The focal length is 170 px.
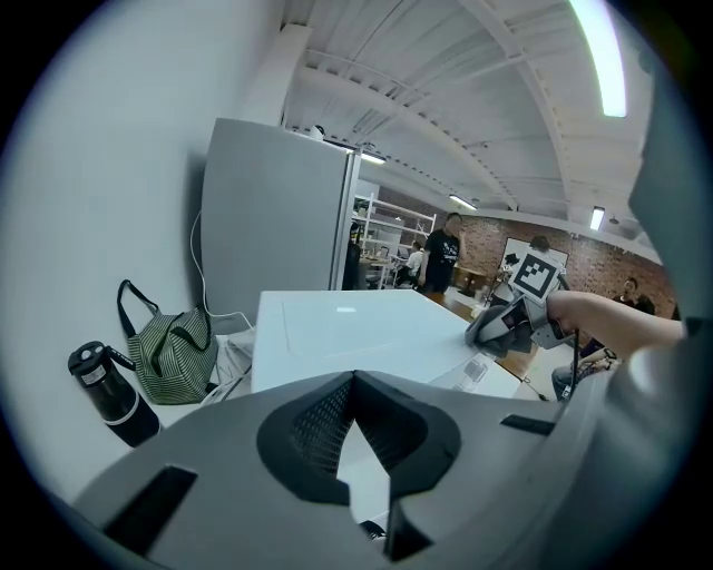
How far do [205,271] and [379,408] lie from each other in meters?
0.692

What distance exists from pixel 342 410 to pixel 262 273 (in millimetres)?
634

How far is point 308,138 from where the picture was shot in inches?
21.80

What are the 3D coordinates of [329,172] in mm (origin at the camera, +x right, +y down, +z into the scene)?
(-118, -458, 641)

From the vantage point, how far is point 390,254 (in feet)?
11.529

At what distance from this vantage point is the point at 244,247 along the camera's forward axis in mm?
544

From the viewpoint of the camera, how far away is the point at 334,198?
27.03 inches

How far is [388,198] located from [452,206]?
2.113 meters

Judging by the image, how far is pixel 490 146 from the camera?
1.637 meters

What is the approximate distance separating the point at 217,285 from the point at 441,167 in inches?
147.58

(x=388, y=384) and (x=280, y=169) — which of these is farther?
(x=280, y=169)

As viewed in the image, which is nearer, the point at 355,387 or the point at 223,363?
the point at 355,387

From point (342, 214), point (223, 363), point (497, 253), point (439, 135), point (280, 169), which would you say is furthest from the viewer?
point (497, 253)

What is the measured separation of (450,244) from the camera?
1649mm

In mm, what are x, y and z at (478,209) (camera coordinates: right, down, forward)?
(3225, -1855, 3722)

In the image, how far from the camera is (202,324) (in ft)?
1.096

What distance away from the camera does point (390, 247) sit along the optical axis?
354.3 centimetres

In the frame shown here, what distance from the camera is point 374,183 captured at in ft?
11.371

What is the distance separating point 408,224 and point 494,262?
238.7 cm

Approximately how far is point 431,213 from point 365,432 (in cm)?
494.1

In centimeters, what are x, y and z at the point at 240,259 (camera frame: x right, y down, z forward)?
(-42.8, -7.2, 54.3)

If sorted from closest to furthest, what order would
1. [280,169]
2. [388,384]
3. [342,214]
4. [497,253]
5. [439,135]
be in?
1. [388,384]
2. [280,169]
3. [342,214]
4. [439,135]
5. [497,253]

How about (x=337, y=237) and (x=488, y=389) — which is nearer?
(x=488, y=389)
